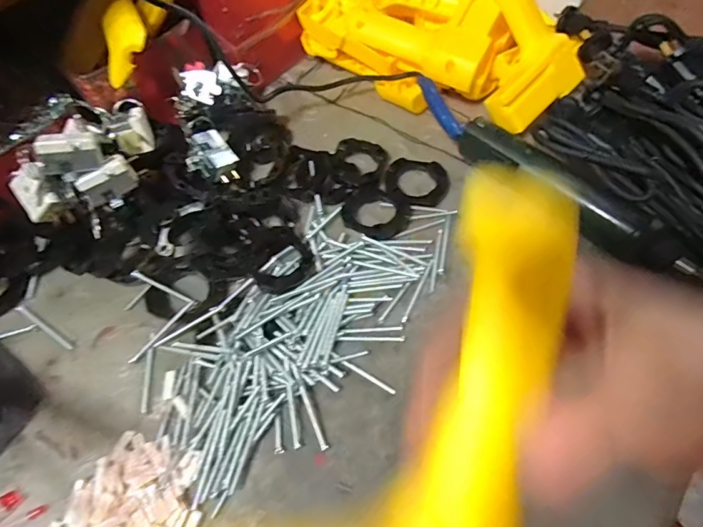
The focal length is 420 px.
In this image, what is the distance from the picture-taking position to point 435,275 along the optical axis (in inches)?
13.63

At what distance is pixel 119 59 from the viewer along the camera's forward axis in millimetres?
346

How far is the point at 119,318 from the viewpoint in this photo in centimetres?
34.7

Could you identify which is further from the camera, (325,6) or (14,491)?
(325,6)

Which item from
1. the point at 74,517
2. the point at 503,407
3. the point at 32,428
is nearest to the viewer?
the point at 503,407

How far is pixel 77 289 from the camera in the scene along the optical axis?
36.0 cm

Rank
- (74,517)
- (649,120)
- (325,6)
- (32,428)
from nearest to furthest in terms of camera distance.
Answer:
(74,517)
(32,428)
(649,120)
(325,6)

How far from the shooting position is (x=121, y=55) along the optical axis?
1.126 feet

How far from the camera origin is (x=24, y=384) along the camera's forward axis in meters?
0.322

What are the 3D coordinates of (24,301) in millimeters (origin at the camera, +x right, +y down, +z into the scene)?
(-264, 31, 356)

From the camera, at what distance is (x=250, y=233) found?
352mm

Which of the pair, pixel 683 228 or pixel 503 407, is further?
pixel 683 228

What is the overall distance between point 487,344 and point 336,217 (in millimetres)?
279

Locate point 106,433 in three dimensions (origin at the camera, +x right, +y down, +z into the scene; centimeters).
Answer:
(-16.9, 11.8, 30.3)

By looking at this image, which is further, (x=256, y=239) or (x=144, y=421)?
(x=256, y=239)

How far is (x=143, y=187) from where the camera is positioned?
1.251ft

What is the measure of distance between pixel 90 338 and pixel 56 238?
99 mm

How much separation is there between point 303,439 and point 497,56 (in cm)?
40.8

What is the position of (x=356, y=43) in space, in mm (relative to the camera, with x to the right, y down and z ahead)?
(6, -231, 445)

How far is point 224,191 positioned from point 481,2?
304 mm

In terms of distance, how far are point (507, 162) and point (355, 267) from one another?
16.6 centimetres

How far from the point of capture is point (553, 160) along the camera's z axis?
358mm

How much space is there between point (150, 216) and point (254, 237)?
9.1 centimetres
